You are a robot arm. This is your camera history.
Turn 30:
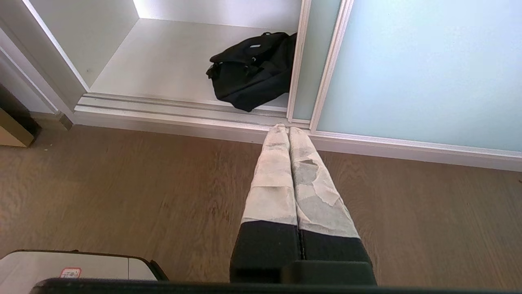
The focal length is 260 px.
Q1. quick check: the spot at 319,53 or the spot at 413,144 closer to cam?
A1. The spot at 319,53 is nearer the lens.

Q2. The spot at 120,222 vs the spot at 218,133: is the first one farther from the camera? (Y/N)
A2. N

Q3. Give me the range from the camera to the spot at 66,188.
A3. Somewhere near 80.2 cm.

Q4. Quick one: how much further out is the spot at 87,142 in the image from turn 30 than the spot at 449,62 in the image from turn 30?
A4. Depth difference is 29.7 cm.

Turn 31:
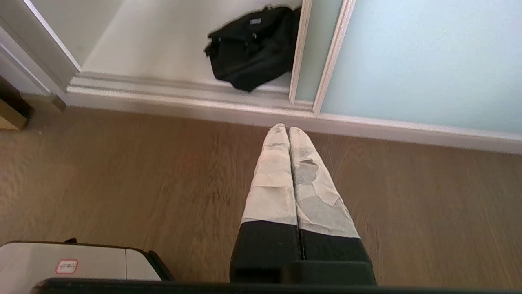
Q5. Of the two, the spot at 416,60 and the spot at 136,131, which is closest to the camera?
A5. The spot at 416,60 is closer to the camera.

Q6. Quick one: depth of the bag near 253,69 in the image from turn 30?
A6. I'd say 80.5 cm.

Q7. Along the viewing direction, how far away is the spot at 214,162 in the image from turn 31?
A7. The spot at 214,162 in the image from turn 31 sits about 81.7 cm away.

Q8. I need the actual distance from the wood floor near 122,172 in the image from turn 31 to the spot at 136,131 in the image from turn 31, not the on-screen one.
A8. 14.3 cm or so.

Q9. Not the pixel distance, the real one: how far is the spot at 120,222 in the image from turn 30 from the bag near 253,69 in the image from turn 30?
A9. Straight line: 59.3 cm.

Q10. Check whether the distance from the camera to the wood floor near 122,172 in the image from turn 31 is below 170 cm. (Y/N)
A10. Y

